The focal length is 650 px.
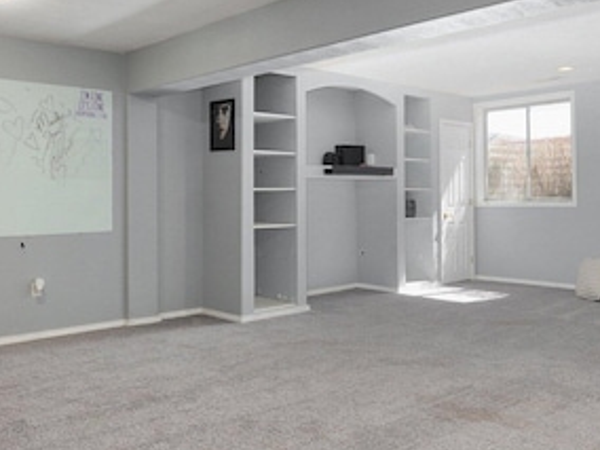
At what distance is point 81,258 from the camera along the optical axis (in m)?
5.52

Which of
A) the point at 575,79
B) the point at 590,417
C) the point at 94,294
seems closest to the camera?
the point at 590,417

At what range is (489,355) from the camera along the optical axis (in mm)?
4467

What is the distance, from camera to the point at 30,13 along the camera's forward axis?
14.7 feet

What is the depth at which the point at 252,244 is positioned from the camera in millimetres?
5865

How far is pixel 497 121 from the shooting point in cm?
835

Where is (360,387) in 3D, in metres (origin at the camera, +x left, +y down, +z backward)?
(-0.35, 0.94, -3.77)

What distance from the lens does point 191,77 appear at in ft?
16.4

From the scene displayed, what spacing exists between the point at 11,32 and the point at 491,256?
6.06 metres

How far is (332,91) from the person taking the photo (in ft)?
24.9

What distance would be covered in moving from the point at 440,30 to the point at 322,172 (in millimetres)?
3583

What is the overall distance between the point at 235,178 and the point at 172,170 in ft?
2.19

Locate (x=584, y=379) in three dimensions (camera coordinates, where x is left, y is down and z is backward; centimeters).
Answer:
(-172, 92, -388)

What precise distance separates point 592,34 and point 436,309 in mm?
2830

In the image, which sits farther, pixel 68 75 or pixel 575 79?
pixel 575 79

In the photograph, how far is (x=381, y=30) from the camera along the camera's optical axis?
358cm

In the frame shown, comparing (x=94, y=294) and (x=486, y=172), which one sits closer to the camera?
(x=94, y=294)

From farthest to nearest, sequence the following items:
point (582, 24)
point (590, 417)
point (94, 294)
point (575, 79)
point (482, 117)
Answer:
point (482, 117) → point (575, 79) → point (94, 294) → point (582, 24) → point (590, 417)

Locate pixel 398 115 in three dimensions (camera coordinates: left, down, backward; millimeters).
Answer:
(-1150, -1285, -7411)

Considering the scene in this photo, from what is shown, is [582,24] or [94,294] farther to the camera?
[94,294]

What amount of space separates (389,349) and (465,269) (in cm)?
394

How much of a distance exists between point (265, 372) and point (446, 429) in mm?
1386

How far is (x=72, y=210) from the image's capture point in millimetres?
5450
